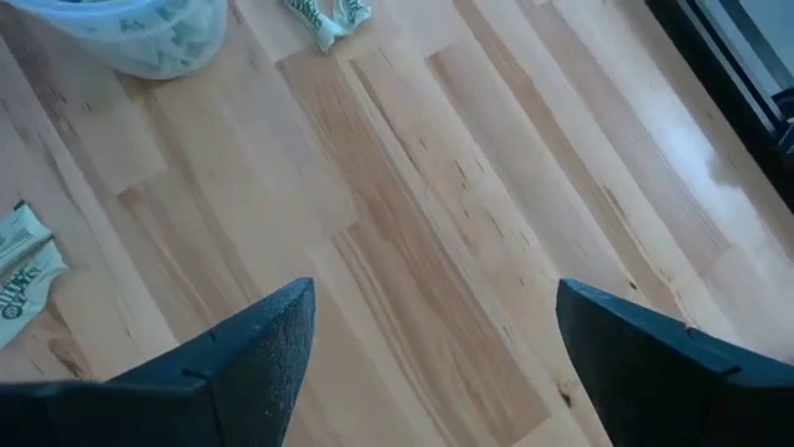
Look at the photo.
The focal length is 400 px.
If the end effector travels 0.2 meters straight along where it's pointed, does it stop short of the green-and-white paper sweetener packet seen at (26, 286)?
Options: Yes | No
No
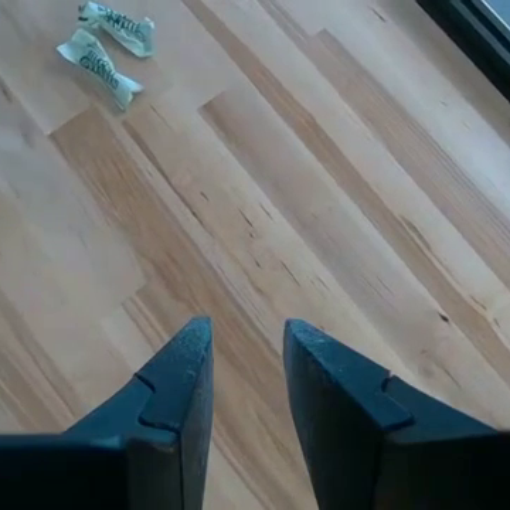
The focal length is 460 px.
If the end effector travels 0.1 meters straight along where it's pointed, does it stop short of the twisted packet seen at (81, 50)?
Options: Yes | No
Yes
